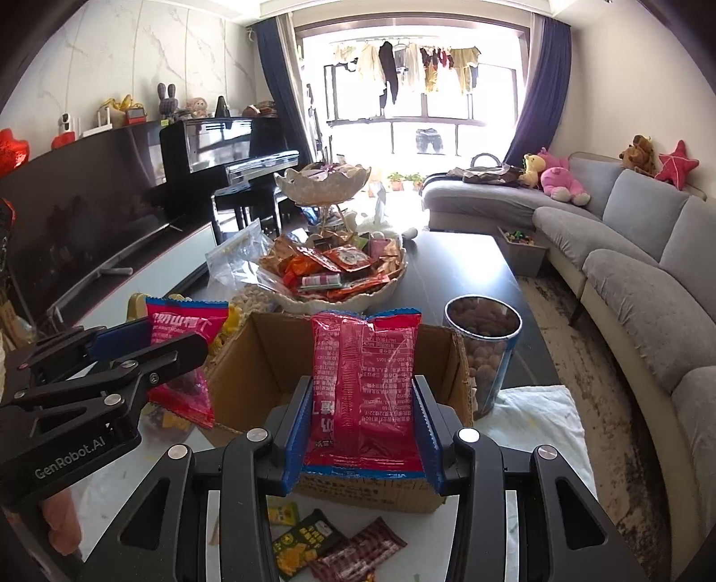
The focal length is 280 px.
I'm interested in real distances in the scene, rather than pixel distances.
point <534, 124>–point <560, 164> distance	43.9 cm
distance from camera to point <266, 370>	33.9 cm
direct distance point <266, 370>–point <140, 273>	117.0 cm
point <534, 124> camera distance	172.5 cm
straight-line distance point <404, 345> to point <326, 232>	53.4 cm
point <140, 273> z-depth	100.0 cm
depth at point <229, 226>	187.8 cm
